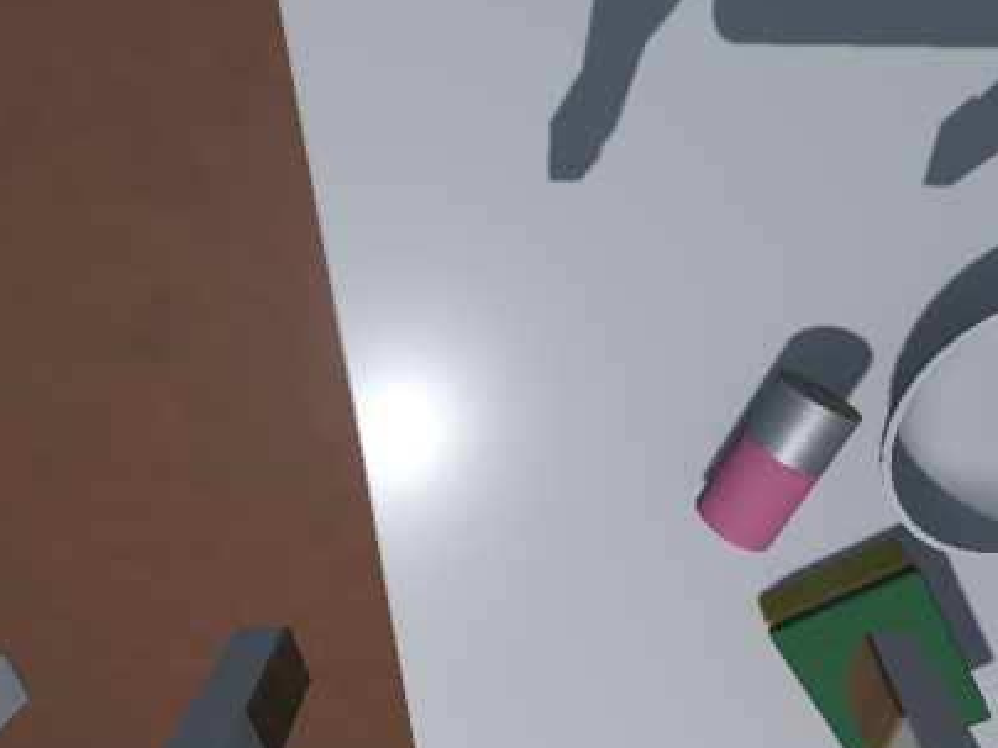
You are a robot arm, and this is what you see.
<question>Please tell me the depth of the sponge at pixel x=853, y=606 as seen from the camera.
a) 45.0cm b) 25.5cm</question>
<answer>b) 25.5cm</answer>
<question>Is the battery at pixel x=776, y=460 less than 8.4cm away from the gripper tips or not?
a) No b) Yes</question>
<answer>a) No</answer>
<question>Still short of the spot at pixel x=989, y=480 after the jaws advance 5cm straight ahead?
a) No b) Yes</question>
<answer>b) Yes</answer>
